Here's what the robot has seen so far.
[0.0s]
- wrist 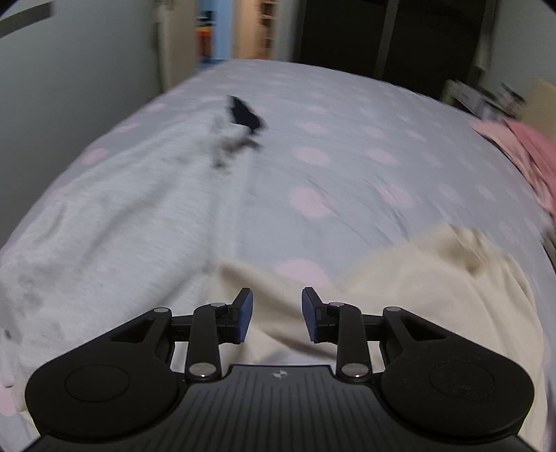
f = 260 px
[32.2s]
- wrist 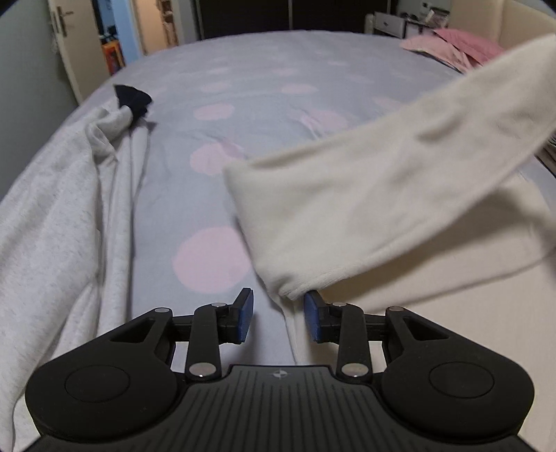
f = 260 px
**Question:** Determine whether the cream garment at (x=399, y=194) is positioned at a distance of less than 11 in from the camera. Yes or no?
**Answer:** yes

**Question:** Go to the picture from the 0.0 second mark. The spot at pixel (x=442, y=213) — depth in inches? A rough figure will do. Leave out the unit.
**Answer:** 18

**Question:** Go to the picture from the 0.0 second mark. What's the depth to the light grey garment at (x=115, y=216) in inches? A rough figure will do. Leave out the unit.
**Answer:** 11

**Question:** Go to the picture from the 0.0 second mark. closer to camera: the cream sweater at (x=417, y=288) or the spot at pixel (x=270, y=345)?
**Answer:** spot at pixel (x=270, y=345)

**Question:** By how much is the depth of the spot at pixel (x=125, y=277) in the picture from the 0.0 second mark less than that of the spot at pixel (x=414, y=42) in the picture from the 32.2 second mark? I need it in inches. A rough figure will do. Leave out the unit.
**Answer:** 24

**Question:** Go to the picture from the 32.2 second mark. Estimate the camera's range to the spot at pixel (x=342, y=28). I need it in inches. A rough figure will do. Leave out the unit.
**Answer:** 70

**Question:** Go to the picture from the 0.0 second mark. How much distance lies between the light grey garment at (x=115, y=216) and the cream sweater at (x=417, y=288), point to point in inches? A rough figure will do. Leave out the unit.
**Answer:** 16

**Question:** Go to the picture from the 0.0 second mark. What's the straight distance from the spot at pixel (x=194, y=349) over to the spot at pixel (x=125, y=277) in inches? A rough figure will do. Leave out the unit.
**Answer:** 8

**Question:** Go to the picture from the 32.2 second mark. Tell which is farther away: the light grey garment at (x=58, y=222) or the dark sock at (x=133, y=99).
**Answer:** dark sock

